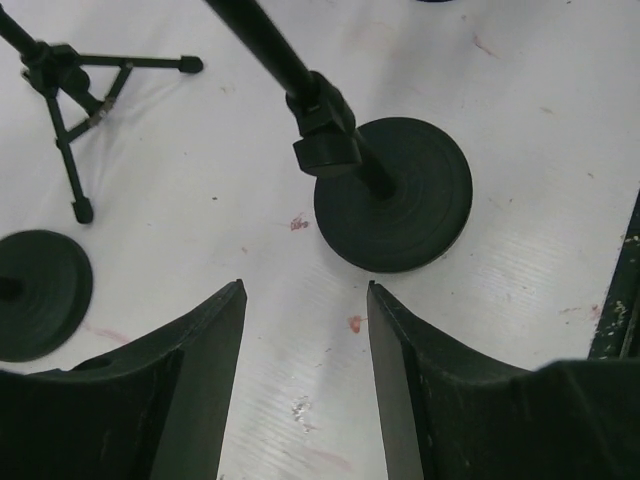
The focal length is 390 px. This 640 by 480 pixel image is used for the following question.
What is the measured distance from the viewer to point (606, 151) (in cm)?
31.4

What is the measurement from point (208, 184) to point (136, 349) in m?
0.273

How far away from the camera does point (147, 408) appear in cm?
6.9

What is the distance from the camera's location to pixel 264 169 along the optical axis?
1.115 feet

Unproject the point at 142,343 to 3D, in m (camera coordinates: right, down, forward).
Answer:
(-0.041, 0.023, 0.089)

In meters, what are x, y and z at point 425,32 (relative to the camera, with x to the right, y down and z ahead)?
(0.096, -0.198, 0.361)

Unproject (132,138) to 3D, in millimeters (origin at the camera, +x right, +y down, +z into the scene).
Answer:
(-177, -99, 363)

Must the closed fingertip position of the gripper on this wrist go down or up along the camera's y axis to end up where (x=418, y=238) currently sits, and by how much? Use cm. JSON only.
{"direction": "up", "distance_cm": 2.3}

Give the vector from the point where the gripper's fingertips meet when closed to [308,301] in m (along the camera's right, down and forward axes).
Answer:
(-0.005, 0.025, 0.156)

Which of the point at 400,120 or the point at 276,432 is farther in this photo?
the point at 400,120

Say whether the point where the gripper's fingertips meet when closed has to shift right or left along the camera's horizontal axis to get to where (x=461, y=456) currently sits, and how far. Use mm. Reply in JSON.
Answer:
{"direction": "right", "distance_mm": 28}

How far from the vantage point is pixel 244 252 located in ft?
1.054

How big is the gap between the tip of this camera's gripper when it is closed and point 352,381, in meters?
0.161

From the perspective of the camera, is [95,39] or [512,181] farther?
[95,39]

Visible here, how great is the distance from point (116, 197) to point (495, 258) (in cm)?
32.5

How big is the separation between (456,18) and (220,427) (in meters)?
0.394

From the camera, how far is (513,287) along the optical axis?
0.292 m

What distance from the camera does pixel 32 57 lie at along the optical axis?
28.2 centimetres

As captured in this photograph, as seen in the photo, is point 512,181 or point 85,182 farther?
point 85,182

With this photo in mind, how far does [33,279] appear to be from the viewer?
1.037ft

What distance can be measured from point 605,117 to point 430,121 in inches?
5.62

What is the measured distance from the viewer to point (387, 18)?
370 mm

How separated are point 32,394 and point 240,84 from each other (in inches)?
14.44

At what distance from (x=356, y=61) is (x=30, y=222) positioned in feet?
1.086

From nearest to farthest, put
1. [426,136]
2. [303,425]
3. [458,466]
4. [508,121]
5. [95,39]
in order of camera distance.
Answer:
[458,466], [303,425], [426,136], [508,121], [95,39]

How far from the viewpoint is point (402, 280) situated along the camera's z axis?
0.991 feet

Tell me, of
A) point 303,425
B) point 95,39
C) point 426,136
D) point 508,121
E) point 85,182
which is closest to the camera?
point 303,425
